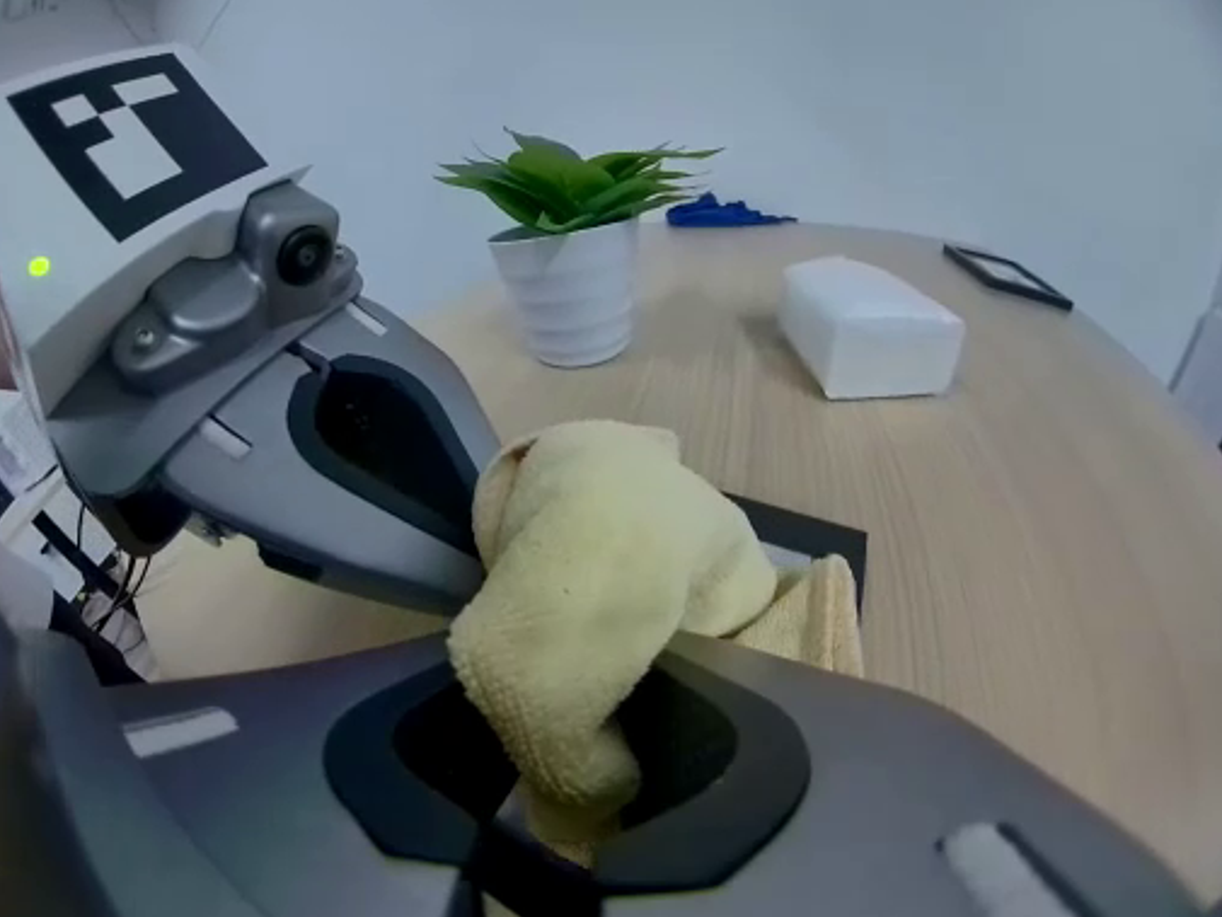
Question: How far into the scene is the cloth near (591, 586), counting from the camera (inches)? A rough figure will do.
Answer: 3in.

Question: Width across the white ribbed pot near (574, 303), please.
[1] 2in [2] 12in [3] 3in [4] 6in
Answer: [3]

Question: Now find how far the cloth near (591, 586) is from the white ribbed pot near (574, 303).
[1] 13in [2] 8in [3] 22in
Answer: [2]

